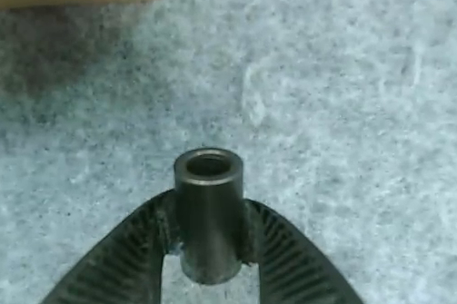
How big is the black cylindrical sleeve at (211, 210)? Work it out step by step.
True size ~ 4.0 cm
Edge pixels: (204, 147), (220, 283)
Size in the image = sqrt((220 - 204)**2 + (283 - 147)**2) = 137 px
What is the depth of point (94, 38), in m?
0.145
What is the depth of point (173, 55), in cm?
14.2
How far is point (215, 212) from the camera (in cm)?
10.9
